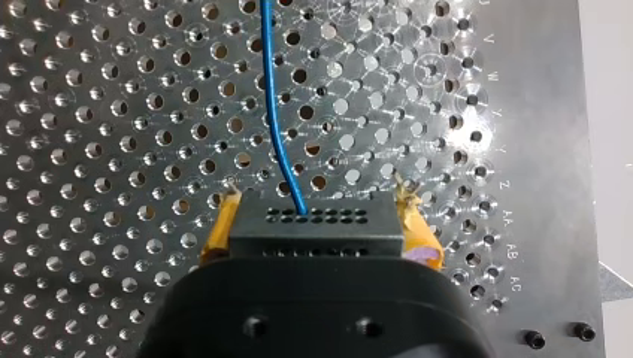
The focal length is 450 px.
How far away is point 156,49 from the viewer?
240 millimetres

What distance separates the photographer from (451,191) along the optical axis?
253mm

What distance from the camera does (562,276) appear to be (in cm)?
26.2

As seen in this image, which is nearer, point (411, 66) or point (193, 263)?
point (411, 66)

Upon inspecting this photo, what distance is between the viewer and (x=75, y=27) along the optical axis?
238mm

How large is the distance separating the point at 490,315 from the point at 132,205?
0.22 m

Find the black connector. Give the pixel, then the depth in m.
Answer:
(318, 223), 0.109 m

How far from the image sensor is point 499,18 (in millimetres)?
237

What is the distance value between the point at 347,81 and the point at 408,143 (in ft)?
0.16

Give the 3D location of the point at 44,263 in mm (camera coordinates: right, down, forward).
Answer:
(-158, 46, 262)

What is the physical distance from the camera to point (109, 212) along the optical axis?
25.6 centimetres

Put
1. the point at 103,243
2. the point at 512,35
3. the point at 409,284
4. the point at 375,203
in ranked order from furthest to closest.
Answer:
the point at 103,243
the point at 512,35
the point at 375,203
the point at 409,284

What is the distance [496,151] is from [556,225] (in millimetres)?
56

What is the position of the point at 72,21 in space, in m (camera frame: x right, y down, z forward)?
(-0.129, -0.086, 0.238)

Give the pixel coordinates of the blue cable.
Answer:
[278, 142]

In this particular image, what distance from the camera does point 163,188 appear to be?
0.833 feet

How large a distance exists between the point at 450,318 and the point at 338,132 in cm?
18.0

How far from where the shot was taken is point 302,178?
0.25 meters
